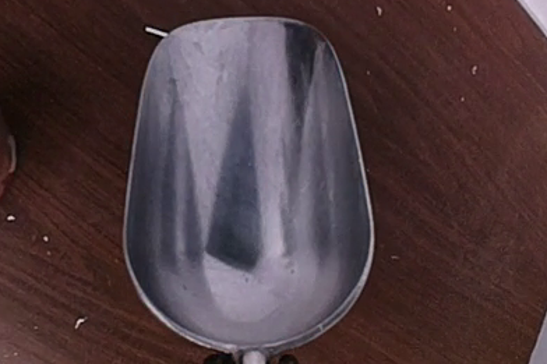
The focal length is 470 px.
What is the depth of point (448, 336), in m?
0.33
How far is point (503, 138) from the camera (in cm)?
38.7
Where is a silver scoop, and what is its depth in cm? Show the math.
Location: (247, 243)
Edge pixels: (124, 238), (373, 238)
Size in pixels = 373 - 124 = 249 px
True size ≈ 5.8 cm
Distance = focal length · true size / size in pixels = 470 · 5.8 / 249 = 10.9 cm
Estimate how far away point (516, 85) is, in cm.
41.0
